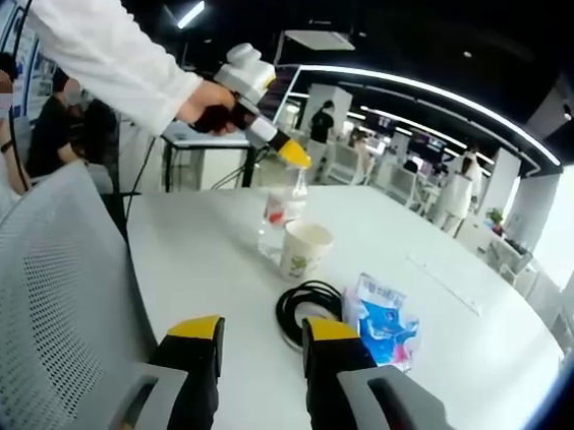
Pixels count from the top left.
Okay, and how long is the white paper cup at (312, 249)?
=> 8.9 centimetres end to end.
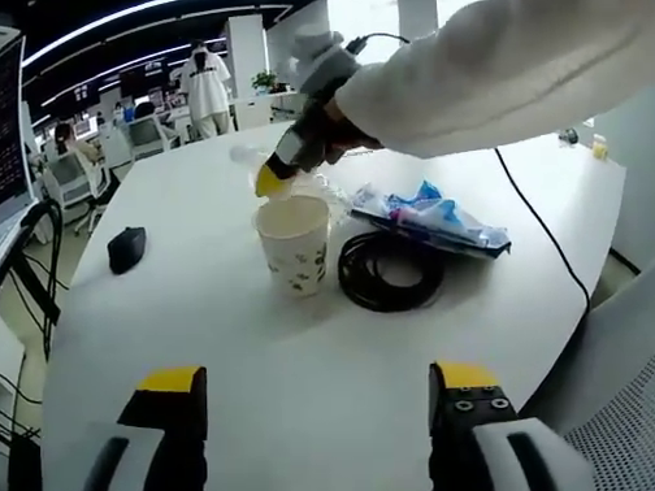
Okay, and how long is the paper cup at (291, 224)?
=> 9.6 centimetres end to end.
